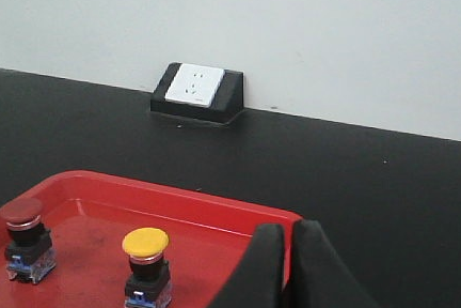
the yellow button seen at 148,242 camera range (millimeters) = 458
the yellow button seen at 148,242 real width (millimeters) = 39
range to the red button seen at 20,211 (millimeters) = 492
